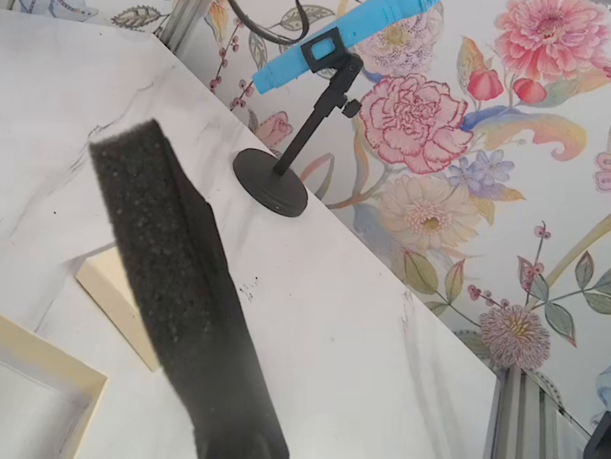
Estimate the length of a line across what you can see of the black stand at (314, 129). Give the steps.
True span ≈ 16.6 cm
Edges: (256, 200), (349, 89)
Span in pixels = sqrt((349 - 256)^2 + (200 - 89)^2) = 145 px
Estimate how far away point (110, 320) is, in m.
0.350
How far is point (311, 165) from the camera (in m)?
0.793
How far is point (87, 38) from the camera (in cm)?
66.7
